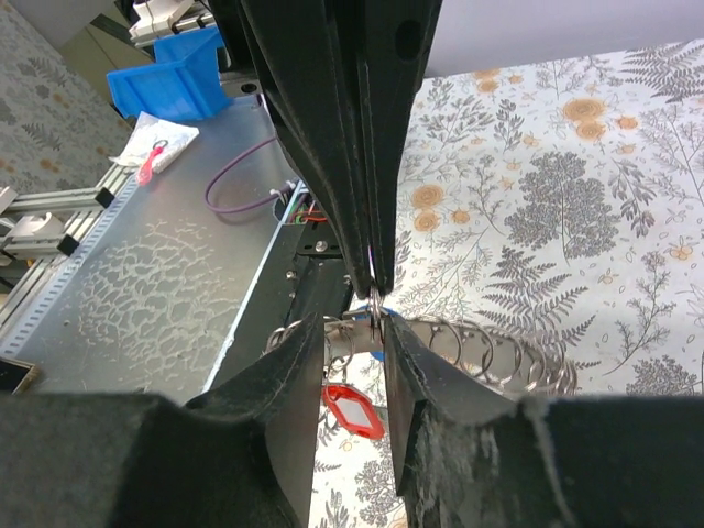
How far off is point <398, 413> from whoever took this picture?
[A] 2.5 inches [B] 3.8 inches
[B] 3.8 inches
how about point <554, 179>, is it farther than 46 inches from the camera
[A] Yes [B] No
[B] No
Does point <539, 197> or point <70, 112> sit farther from the camera?
[A] point <70, 112> [B] point <539, 197>
[A] point <70, 112>
What's the z-distance of point <353, 333> from the camera?
[A] 1.5 inches [B] 2.5 inches [C] 6.3 inches [D] 4.0 inches
[C] 6.3 inches
